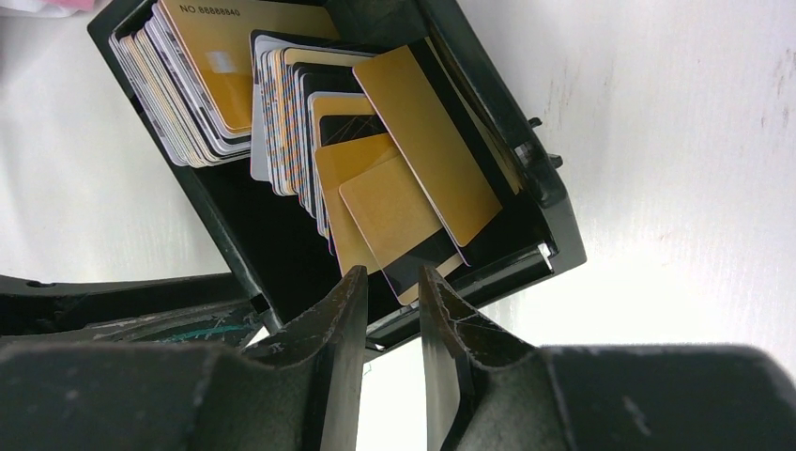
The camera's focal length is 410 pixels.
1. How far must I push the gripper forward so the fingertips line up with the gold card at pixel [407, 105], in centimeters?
5
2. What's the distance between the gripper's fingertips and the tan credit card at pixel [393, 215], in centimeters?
2
